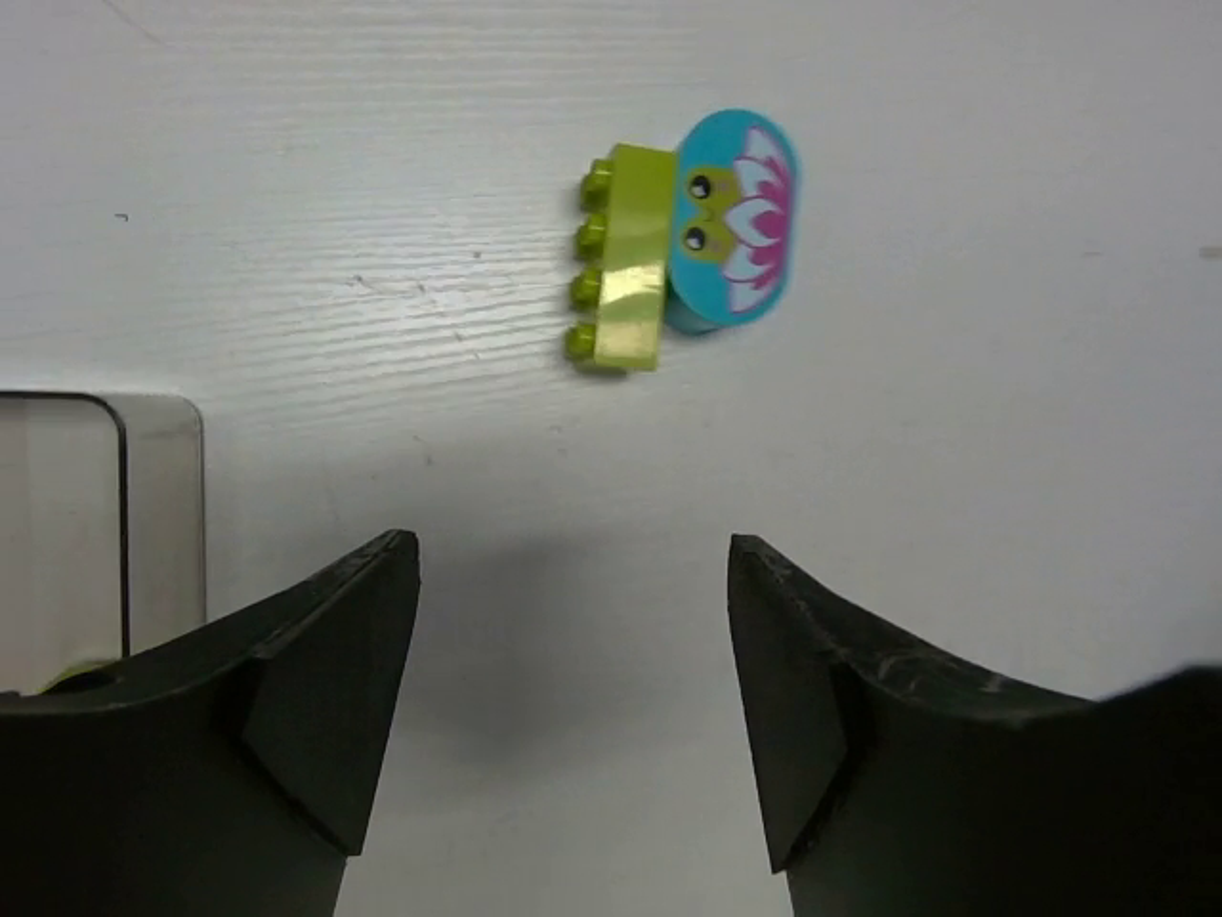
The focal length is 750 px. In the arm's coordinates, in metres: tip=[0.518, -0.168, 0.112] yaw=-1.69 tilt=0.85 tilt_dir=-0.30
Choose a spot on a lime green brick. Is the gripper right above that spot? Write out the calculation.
Lime green brick: pixel (625, 186)
Where the gripper would land: (522, 501)
Offset right in the picture ≈ 0.026 m
Offset up in the picture ≈ 0.093 m
Picture right, in the arm's axes = (cos(yaw), sin(yaw)) = (cos(-1.69), sin(-1.69)) = (-0.119, -0.993)
Picture up, in the arm's axes = (-sin(yaw), cos(yaw)) = (0.993, -0.119)
Move = offset right × picture right + offset up × picture up = 0.026 × (-0.119, -0.993) + 0.093 × (0.993, -0.119) = (0.089, -0.037) m
Goal = tip + move = (0.518, -0.168) + (0.089, -0.037) = (0.607, -0.205) m
Length of the move = √(0.089² + (-0.037)²) = 0.096 m
Lined up (within 0.02 m)? 0.096 ≥ 0.02, so no
